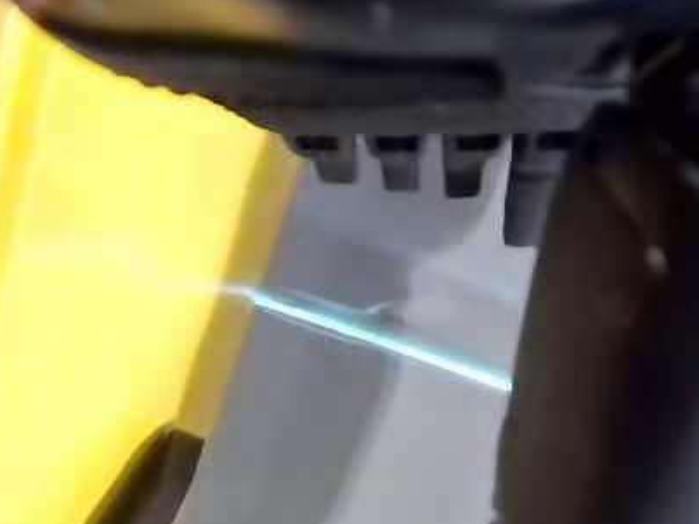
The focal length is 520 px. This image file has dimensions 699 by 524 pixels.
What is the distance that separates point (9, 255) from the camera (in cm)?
19.9

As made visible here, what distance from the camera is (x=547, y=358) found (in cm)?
6.0

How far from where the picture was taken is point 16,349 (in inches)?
8.85

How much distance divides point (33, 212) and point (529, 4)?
197mm

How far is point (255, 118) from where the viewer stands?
0.08m

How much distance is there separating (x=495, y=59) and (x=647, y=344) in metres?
0.03

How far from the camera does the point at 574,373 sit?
5.5cm

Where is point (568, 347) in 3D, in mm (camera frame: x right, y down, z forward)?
(25, 10, 56)

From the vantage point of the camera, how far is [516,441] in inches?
2.65

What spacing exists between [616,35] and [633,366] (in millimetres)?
33

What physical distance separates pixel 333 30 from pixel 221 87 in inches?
0.71

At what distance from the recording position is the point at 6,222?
0.623ft

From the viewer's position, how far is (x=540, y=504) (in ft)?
0.20

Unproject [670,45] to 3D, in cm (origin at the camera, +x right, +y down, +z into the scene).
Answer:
(3.2, -2.2, 4.7)

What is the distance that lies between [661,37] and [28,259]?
21.4 centimetres

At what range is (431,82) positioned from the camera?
0.198 ft

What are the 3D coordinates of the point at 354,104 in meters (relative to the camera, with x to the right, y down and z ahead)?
(0.001, -0.021, 0.071)
